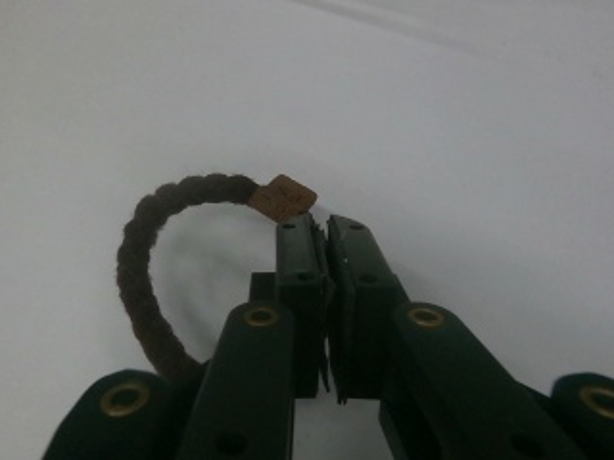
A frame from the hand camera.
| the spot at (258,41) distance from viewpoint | 18.8 centimeters |
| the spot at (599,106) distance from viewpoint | 17.2 centimeters |
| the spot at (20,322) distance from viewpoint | 12.7 centimeters |
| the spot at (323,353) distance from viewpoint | 8.5 centimeters |
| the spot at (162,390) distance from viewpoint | 5.8 centimeters |
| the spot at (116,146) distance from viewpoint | 16.0 centimeters |
